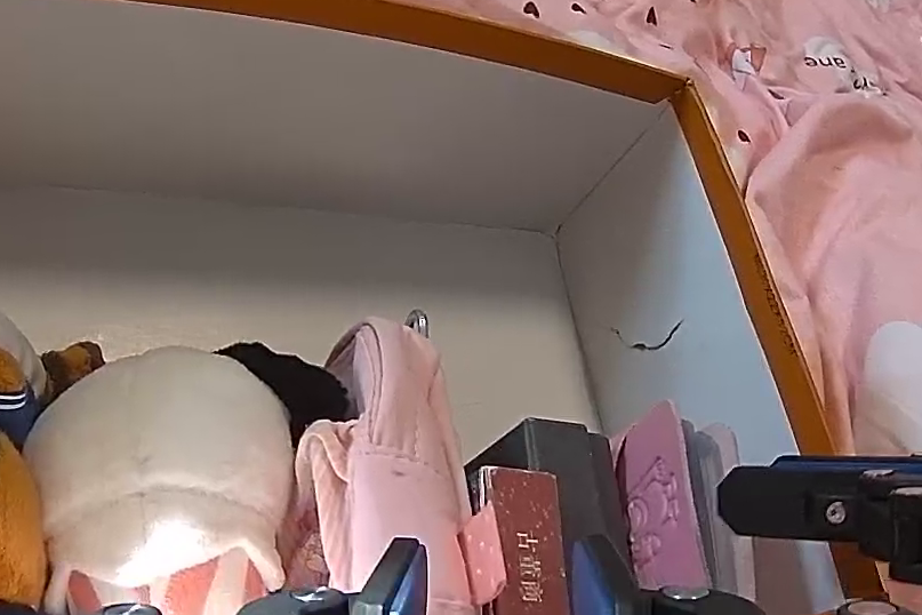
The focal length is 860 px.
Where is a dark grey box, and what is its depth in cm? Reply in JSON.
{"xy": [562, 450], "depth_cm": 26.5}
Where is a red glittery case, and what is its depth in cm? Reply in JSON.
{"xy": [528, 576], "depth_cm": 22.1}
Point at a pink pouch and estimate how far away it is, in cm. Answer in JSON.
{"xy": [391, 473], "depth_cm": 21.8}
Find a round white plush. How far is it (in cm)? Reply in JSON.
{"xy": [162, 462], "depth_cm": 20.7}
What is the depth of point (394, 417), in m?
0.227
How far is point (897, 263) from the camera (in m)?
0.483
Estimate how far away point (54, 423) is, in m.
0.215
